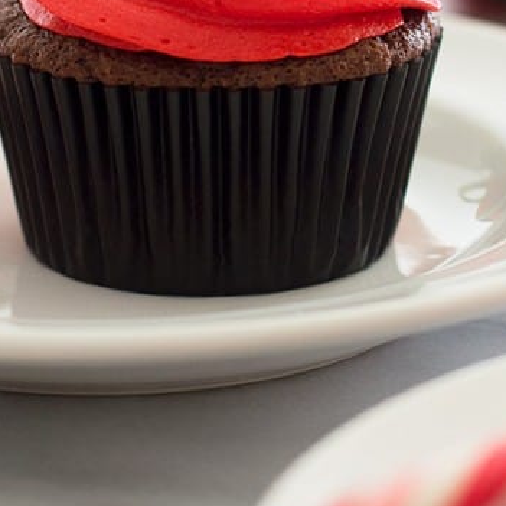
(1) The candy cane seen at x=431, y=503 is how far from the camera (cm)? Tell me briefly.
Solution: 34.8 cm or so.
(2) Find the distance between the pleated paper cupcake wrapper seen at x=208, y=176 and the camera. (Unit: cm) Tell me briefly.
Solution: The depth is 45.9 cm.
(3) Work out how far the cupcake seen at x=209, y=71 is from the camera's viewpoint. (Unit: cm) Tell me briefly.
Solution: Its depth is about 45.2 cm.
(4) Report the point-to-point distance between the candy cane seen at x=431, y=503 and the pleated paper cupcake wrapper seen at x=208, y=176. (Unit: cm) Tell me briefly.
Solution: About 11.9 cm, straight-line.
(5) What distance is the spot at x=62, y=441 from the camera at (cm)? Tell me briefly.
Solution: Depth: 42.6 cm.
